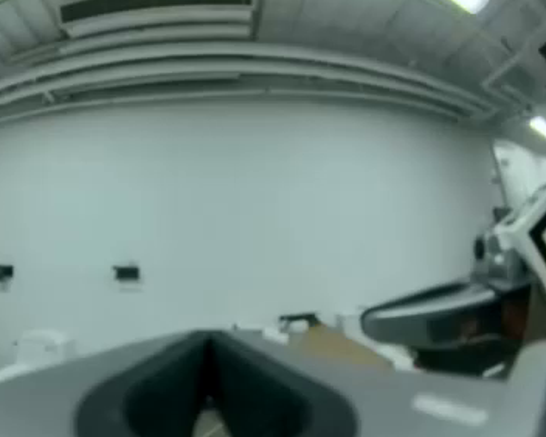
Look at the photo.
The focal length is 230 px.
the depth at the surface at 171,267, in metres? -> The picture puts the surface at 171,267 at a depth of 1.49 metres.
Work out how far the surface at 371,259 is from the camera's viewpoint. Answer in metres. -> The camera is separated from the surface at 371,259 by 1.96 metres.
I want the one farther from the camera, the surface at 146,313 or the surface at 307,165. -> When the surface at 146,313 and the surface at 307,165 are compared by camera distance, the farther is the surface at 307,165.
Could you estimate how far the surface at 317,194 is from the camera, in metres? -> Relative to the camera, the surface at 317,194 sits at a depth of 1.91 metres.
Estimate how far the surface at 307,165 lies from the surface at 146,313 in the physical scene. Answer in metres. -> Measured point to point, the surface at 146,313 and the surface at 307,165 are 1.69 metres apart.
What is the distance between the surface at 369,214 and the surface at 328,214, measured point to point, in metres? -> As the crow flies, the surface at 369,214 to the surface at 328,214 is 0.41 metres.
